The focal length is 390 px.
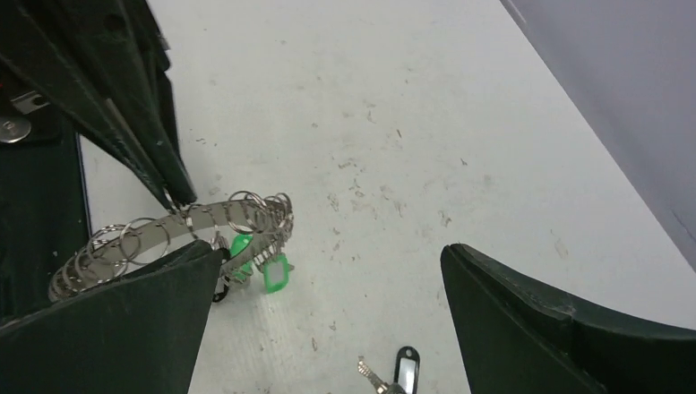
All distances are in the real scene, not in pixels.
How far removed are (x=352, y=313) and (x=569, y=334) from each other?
1.018ft

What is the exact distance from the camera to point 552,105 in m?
0.629

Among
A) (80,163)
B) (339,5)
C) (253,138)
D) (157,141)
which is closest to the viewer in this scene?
(157,141)

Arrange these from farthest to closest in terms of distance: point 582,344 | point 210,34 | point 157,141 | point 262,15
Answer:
point 262,15
point 210,34
point 157,141
point 582,344

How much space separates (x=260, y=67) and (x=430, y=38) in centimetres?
28.6

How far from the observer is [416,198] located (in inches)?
17.88

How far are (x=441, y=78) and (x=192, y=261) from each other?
0.528 meters

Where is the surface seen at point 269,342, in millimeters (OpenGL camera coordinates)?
(-68, -125, -330)

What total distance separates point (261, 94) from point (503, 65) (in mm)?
410

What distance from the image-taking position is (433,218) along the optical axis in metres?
0.447

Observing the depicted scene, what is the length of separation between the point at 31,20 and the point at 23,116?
0.288m

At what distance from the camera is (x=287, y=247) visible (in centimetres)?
37.6

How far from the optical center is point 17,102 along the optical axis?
1.139ft

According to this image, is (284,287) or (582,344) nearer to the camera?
(582,344)

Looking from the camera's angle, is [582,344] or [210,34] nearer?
[582,344]

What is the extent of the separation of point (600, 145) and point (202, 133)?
0.588 m

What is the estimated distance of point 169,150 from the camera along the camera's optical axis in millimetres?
170

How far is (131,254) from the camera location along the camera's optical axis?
0.576 ft

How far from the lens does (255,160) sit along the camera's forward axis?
0.411 m

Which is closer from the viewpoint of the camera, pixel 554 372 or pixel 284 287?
pixel 554 372

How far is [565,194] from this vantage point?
0.536 metres

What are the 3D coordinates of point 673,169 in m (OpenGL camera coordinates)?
(0.475, 0.040, -0.576)

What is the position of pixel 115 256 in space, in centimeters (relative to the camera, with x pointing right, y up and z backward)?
(-10.7, -2.7, -17.4)
